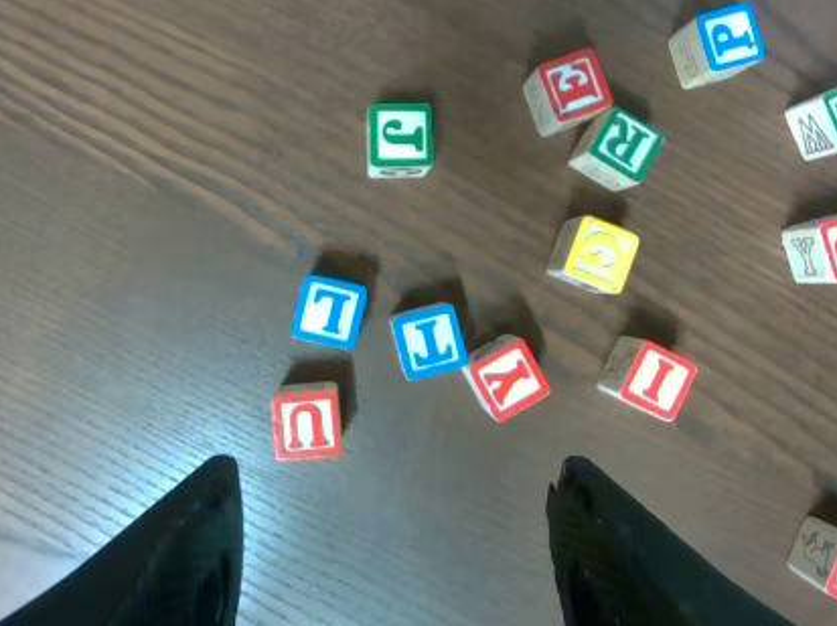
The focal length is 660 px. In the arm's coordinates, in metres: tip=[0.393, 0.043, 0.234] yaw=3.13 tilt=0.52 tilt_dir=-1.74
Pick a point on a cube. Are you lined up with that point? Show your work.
Cube: at (718, 45)
Spot straight below the gripper: (347, 355)
Offset right in the image: about 0.179 m
Offset up in the image: about 0.154 m
Image right, in the arm's axes = (cos(yaw), sin(yaw)) = (cos(3.13), sin(3.13)) = (-1.000, 0.012)
Image up, in the arm's axes = (-sin(yaw), cos(yaw)) = (-0.012, -1.000)
Move = offset right * image right + offset up * image up = 0.179 * (-1.000, 0.012) + 0.154 * (-0.012, -1.000) = (-0.181, -0.152) m
Goal = tip + move = (0.393, 0.043) + (-0.181, -0.152) = (0.212, -0.109) m
Length of the move = sqrt((-0.181)^2 + (-0.152)^2) = 0.236 m
Lined up (within 0.02 m)? 0.236 >= 0.02, so no
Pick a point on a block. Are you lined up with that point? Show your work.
Block: at (592, 260)
Spot straight below the gripper: (347, 355)
Offset right in the image: about 0.115 m
Offset up in the image: about 0.047 m
Image right, in the arm's axes = (cos(yaw), sin(yaw)) = (cos(3.13), sin(3.13)) = (-1.000, 0.012)
Image up, in the arm's axes = (-sin(yaw), cos(yaw)) = (-0.012, -1.000)
Move = offset right * image right + offset up * image up = 0.115 * (-1.000, 0.012) + 0.047 * (-0.012, -1.000) = (-0.116, -0.046) m
Goal = tip + move = (0.393, 0.043) + (-0.116, -0.046) = (0.277, -0.003) m
Length of the move = sqrt((-0.116)^2 + (-0.046)^2) = 0.125 m
Lined up (within 0.02 m)? 0.125 >= 0.02, so no
